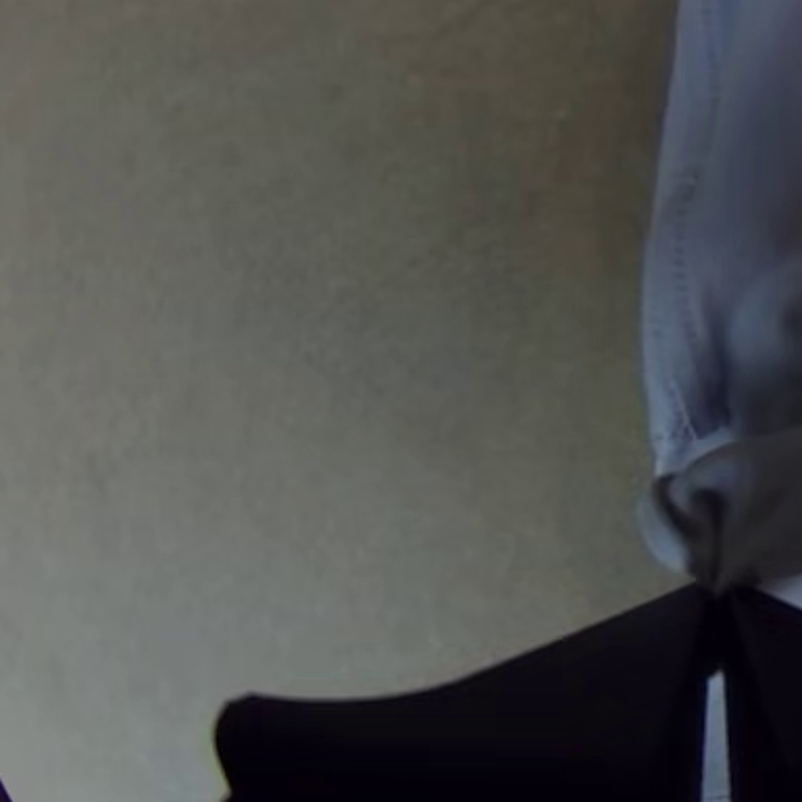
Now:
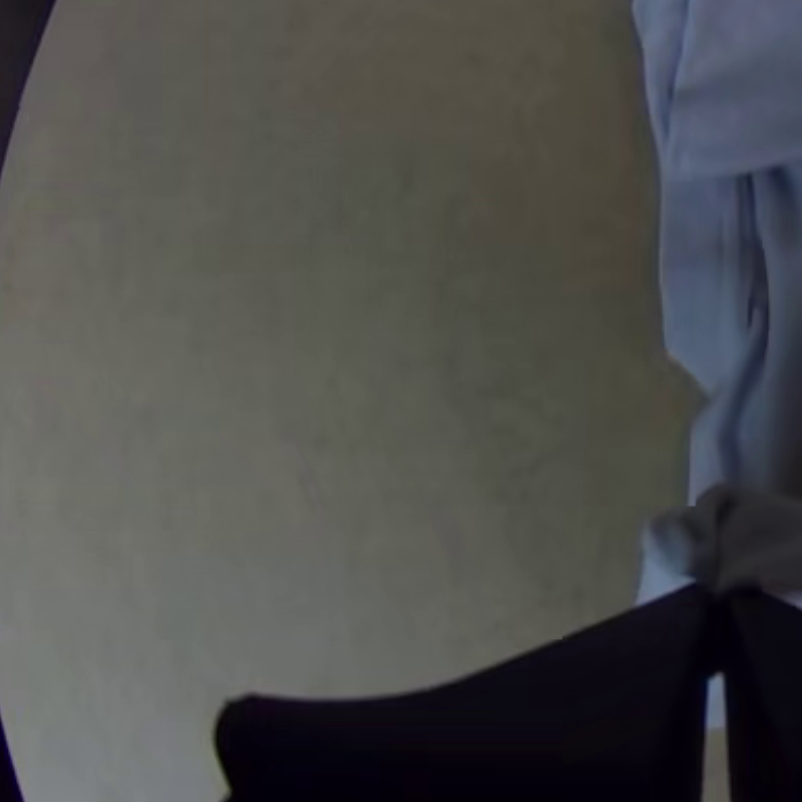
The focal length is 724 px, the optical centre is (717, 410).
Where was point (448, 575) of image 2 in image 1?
[338, 209]
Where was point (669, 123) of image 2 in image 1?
out of view
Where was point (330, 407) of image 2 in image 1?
[201, 28]
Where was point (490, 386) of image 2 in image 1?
out of view
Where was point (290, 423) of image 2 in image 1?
[155, 64]
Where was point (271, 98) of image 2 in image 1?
out of view
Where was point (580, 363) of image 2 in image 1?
out of view
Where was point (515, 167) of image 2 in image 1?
out of view
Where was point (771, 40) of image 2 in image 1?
out of view
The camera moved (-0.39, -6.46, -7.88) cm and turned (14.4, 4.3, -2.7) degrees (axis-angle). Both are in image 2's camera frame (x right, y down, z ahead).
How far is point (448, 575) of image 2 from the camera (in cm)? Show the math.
Same point in image 1: (338, 209)
Lens distortion: too large to triangulate
Estimated depth ≈ 21.1 cm
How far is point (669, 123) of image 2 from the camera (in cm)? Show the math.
Same point in image 1: out of view, so can't triangulate
Estimated depth ≈ 22.3 cm
